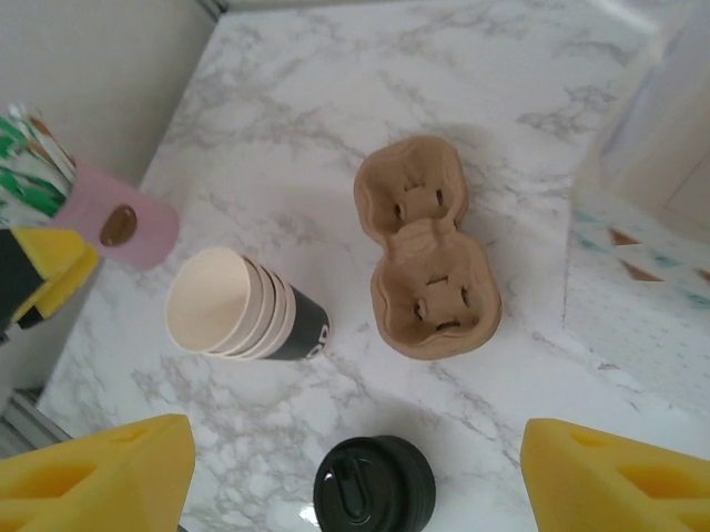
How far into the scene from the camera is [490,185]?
17.62 inches

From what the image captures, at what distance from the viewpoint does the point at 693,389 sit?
245 mm

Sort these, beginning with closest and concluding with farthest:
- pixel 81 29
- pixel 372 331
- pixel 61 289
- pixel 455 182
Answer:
pixel 61 289 → pixel 455 182 → pixel 372 331 → pixel 81 29

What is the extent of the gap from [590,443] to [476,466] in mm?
335

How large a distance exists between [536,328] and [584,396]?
66 mm

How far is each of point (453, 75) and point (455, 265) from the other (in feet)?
0.806

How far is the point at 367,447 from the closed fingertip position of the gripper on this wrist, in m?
0.282

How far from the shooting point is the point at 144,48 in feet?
2.325

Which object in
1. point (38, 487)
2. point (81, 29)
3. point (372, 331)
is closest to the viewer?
point (38, 487)

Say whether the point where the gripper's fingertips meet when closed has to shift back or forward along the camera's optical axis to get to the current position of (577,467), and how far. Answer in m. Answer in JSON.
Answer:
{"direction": "back", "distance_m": 0.022}

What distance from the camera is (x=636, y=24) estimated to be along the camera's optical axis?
17.07 inches

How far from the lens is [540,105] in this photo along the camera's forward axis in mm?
451

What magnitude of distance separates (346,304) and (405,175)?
15.1 cm

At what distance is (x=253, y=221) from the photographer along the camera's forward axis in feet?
1.879

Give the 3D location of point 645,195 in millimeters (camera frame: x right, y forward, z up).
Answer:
(91, 136, 23)

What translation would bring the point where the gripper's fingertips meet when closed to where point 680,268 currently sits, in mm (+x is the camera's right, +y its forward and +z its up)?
(111, 55, 36)

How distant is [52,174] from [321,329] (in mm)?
340

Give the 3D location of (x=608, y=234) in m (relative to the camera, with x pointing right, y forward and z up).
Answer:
(0.095, 0.163, 0.013)

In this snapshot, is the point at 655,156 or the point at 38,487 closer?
the point at 38,487

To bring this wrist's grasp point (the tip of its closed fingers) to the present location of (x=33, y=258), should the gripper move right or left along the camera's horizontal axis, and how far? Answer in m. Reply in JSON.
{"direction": "left", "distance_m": 0.191}

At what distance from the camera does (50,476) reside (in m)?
0.071

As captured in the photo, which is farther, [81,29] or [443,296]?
[81,29]

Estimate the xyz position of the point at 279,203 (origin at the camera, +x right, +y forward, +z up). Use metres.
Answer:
(-0.098, 0.563, 0.085)

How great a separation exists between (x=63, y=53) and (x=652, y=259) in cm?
75.9

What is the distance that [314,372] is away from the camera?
46.8 cm

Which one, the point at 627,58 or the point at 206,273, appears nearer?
the point at 206,273

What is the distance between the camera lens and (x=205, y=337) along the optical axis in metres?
0.357
